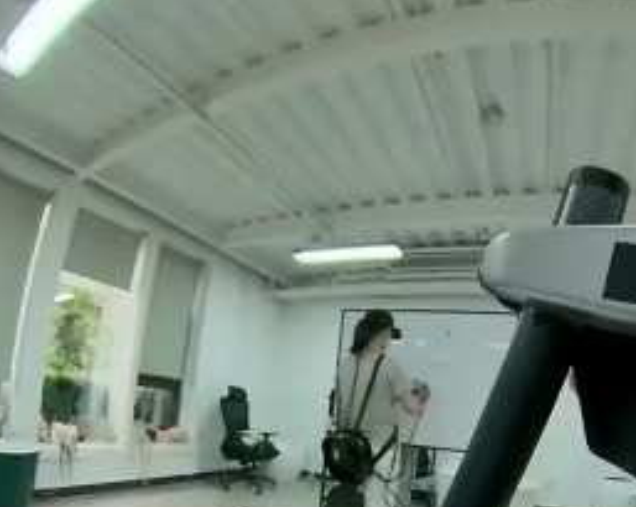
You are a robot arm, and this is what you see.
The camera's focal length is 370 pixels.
Q1. Which is more close to camera, the spot at (92, 354) or the spot at (45, 347)?
A1. spot at (45, 347)

Q2. Tell which is farther away: the spot at (275, 221) or the spot at (362, 352).
A2. spot at (275, 221)

Q3. Which of these two is further from the camera: the spot at (313, 95), the spot at (402, 211)?
A3. spot at (402, 211)

Q4. 17 feet: is the spot at (82, 137) farther than that from the camera?
A4. No.

Q5. In the actual world, the spot at (92, 354) is how far from the spot at (275, 221) (feet)? Number only.
A5. 7.2

